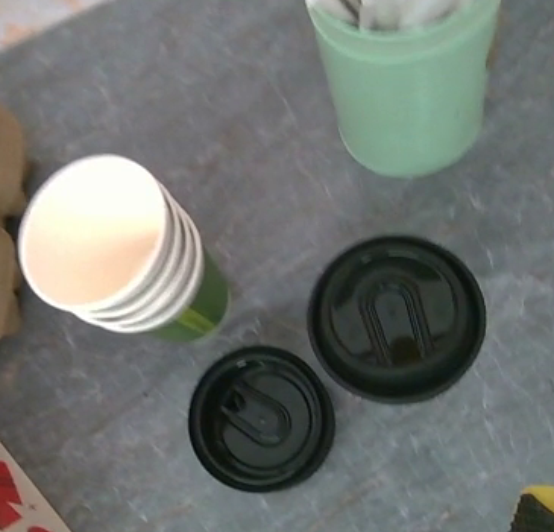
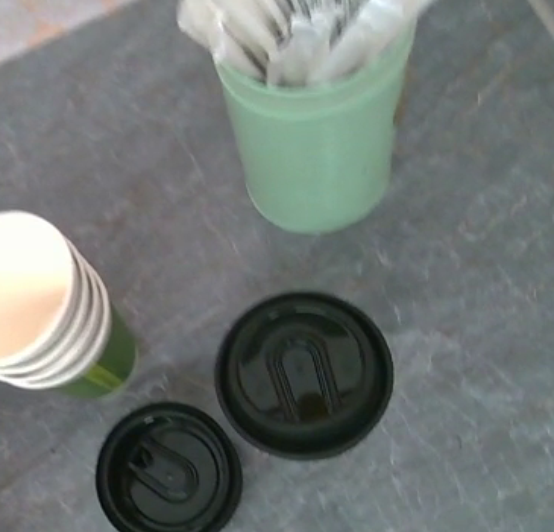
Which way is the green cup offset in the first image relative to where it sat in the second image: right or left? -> right
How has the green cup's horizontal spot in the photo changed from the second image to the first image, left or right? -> right
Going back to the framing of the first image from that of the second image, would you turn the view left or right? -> left
